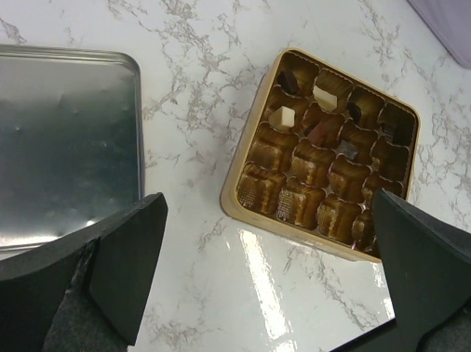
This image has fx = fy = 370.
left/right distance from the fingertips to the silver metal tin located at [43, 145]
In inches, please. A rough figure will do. 8 in left
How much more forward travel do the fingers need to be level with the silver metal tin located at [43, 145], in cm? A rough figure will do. 14 cm
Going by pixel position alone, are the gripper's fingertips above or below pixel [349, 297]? above
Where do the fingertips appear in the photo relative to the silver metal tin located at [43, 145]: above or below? below
